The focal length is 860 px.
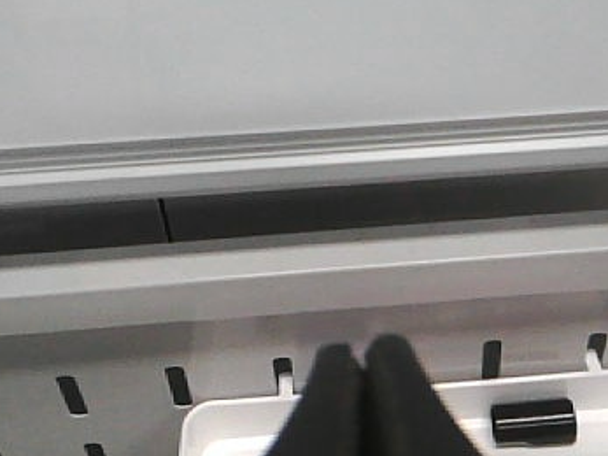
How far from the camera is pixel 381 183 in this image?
27.2 cm

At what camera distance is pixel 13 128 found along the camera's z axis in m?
0.250

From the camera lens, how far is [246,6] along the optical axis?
0.224 meters

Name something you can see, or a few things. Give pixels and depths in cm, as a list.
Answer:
- perforated panel (14, 455): 36.2 cm

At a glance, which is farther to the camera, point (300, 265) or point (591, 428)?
point (591, 428)

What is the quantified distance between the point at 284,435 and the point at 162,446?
28.5 cm

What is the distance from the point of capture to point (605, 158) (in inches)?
9.86

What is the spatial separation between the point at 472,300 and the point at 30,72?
166 millimetres

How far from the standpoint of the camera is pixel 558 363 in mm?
332

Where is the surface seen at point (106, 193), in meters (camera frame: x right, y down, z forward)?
(-0.058, -0.010, 0.259)

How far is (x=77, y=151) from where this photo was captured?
0.833ft

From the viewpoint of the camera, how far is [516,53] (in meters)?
0.234

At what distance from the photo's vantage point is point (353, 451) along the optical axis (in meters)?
0.087

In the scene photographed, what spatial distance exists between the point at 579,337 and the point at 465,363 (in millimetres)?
44

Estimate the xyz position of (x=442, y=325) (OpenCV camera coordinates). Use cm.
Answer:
(5.1, 3.6, 31.6)

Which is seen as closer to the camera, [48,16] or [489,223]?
[48,16]

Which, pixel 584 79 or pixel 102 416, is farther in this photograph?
pixel 102 416
